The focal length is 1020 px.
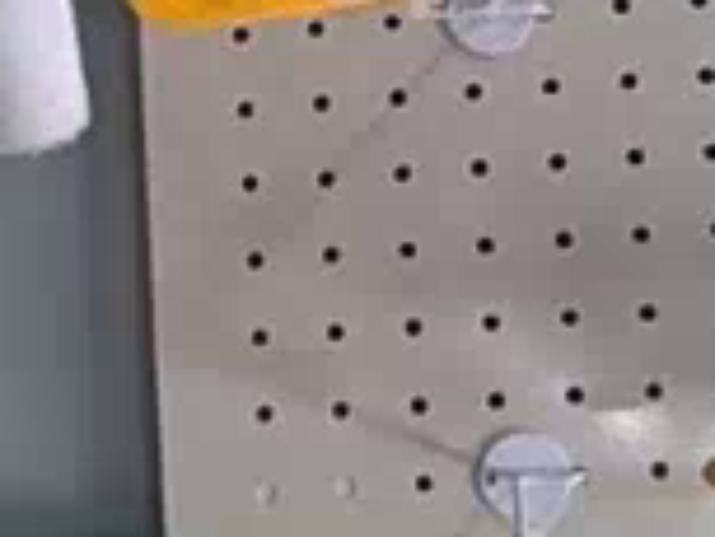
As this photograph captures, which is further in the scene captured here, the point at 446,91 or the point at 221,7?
the point at 446,91

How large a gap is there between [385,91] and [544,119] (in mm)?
61

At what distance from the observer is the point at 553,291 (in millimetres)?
383

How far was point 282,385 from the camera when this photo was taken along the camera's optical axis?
383mm

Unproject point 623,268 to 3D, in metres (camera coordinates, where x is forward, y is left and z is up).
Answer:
(0.383, -0.099, 0.000)

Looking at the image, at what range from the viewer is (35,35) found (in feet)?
1.022

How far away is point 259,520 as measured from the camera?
1.256 ft

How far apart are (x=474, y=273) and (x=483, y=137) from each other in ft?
0.168

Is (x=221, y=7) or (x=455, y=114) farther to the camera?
(x=455, y=114)

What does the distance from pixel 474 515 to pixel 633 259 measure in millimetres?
112

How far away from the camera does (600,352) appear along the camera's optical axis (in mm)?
383

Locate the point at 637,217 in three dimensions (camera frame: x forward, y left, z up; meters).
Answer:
(0.383, -0.104, 0.020)

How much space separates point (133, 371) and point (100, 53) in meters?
0.133

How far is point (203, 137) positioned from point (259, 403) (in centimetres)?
10.4

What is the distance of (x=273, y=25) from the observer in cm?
38.4

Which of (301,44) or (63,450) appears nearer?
(301,44)

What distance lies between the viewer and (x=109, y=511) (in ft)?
1.351

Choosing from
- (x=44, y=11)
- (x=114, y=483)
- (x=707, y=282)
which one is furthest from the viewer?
(x=114, y=483)

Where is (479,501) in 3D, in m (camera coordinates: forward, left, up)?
(0.383, -0.044, -0.086)

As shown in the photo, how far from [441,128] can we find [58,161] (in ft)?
0.521

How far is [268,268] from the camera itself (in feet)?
1.259

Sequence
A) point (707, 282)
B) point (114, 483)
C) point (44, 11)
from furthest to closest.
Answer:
point (114, 483) > point (707, 282) > point (44, 11)

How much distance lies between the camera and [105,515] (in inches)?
16.21
